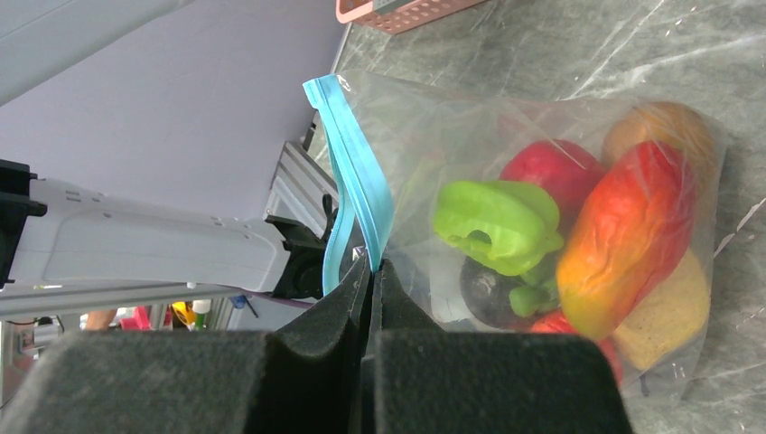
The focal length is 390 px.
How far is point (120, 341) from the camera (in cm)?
3.3
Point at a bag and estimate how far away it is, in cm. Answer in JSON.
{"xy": [533, 205], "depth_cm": 23.3}
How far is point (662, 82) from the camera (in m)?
0.29
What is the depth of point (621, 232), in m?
0.20
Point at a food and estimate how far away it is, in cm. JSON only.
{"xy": [631, 232], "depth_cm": 20.0}
